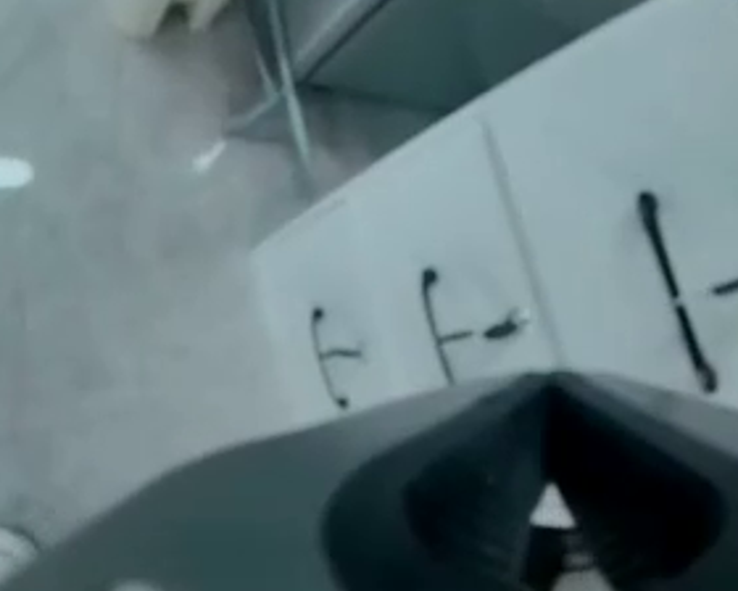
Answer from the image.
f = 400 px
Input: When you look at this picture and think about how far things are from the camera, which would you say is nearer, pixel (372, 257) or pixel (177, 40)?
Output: pixel (372, 257)
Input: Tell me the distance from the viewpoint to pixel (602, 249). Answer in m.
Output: 0.20 meters
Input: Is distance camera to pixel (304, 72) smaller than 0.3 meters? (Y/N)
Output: N
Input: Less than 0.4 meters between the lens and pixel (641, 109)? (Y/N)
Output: Y
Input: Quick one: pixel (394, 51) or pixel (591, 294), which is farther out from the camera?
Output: pixel (394, 51)
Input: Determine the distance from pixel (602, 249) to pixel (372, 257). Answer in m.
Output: 0.22 meters
